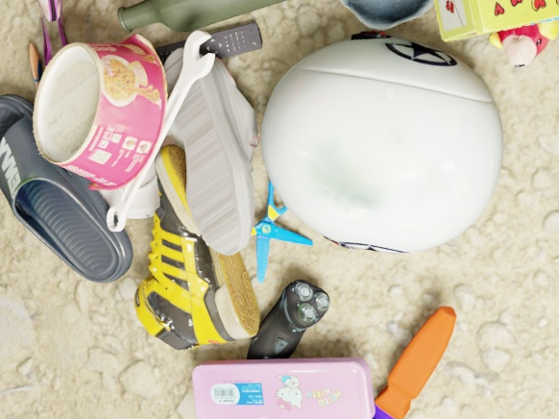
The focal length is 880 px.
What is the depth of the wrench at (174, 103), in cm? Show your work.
Edges: (208, 33), (118, 231)
True span parallel to the image plane ≈ 24.3 cm
Span in pixels = √((208 - 118)² + (231 - 33)²) = 217 px
Depth = focal length × true span / span in pixels = 880 × 24.3 / 217 = 98.5 cm
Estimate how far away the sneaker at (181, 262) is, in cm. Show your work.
Edges: (163, 146), (224, 343)
True span parallel to the image plane ≈ 24.0 cm
Span in pixels = √((224 - 163)² + (343 - 146)²) = 206 px
Depth = focal length × true span / span in pixels = 880 × 24.0 / 206 = 102.5 cm
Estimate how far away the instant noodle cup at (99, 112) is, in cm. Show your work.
Edges: (99, 43), (99, 189)
True span parallel to the image plane ≈ 16.5 cm
Span in pixels = 189 - 43 = 146 px
Depth = focal length × true span / span in pixels = 880 × 16.5 / 146 = 99.5 cm
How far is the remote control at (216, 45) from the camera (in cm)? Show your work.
Edges: (161, 61), (261, 33)
True span parallel to the image plane ≈ 12.1 cm
Span in pixels = √((261 - 161)² + (61 - 33)²) = 104 px
Depth = focal length × true span / span in pixels = 880 × 12.1 / 104 = 102.4 cm
